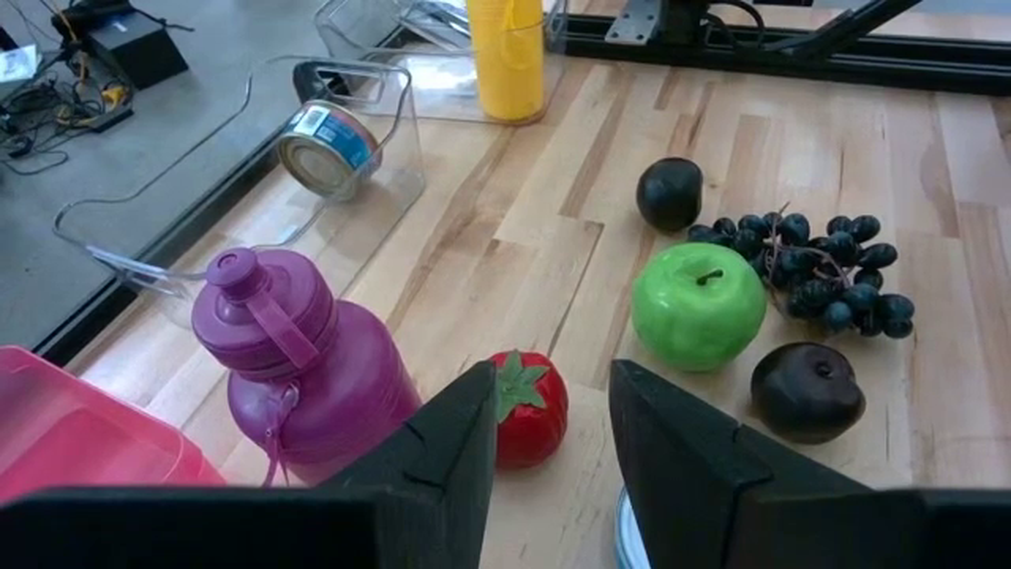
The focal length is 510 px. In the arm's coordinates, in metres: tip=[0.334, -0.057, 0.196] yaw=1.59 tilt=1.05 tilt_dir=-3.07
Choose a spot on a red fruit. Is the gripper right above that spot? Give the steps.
Red fruit: at (531, 386)
Where the gripper would land: below the picture
Error right in the picture ≈ -0.012 m
Error up in the picture ≈ 0.084 m
Picture right, in the arm's axes = (cos(yaw), sin(yaw)) = (cos(1.59), sin(1.59)) = (-0.019, 1.000)
Picture up, in the arm's axes = (-sin(yaw), cos(yaw)) = (-1.000, -0.019)
Move = error right × picture right + error up × picture up = -0.012 × (-0.019, 1.000) + 0.084 × (-1.000, -0.019) = (-0.084, -0.014) m
Target = tip + move = (0.334, -0.057) + (-0.084, -0.014) = (0.250, -0.071) m
Length of the move = √((-0.084)² + (-0.014)²) = 0.085 m
Lined up (within 0.02 m)? 0.085 ≥ 0.02, so no
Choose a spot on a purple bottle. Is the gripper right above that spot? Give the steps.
Purple bottle: at (321, 388)
Where the gripper would land: below the picture
Error right in the picture ≈ -0.090 m
Error up in the picture ≈ 0.042 m
Picture right, in the arm's axes = (cos(yaw), sin(yaw)) = (cos(1.59), sin(1.59)) = (-0.019, 1.000)
Picture up, in the arm's axes = (-sin(yaw), cos(yaw)) = (-1.000, -0.019)
Move = error right × picture right + error up × picture up = -0.090 × (-0.019, 1.000) + 0.042 × (-1.000, -0.019) = (-0.040, -0.091) m
Target = tip + move = (0.334, -0.057) + (-0.040, -0.091) = (0.294, -0.148) m
Length of the move = √((-0.040)² + (-0.091)²) = 0.099 m
Lined up (within 0.02 m)? 0.099 ≥ 0.02, so no
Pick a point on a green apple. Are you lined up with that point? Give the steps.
Green apple: at (700, 293)
Where the gripper would land: below the picture
Error right in the picture ≈ 0.089 m
Error up in the picture ≈ 0.136 m
Picture right, in the arm's axes = (cos(yaw), sin(yaw)) = (cos(1.59), sin(1.59)) = (-0.019, 1.000)
Picture up, in the arm's axes = (-sin(yaw), cos(yaw)) = (-1.000, -0.019)
Move = error right × picture right + error up × picture up = 0.089 × (-0.019, 1.000) + 0.136 × (-1.000, -0.019) = (-0.138, 0.086) m
Target = tip + move = (0.334, -0.057) + (-0.138, 0.086) = (0.196, 0.029) m
Length of the move = √((-0.138)² + 0.086²) = 0.163 m
Lined up (within 0.02 m)? 0.163 ≥ 0.02, so no
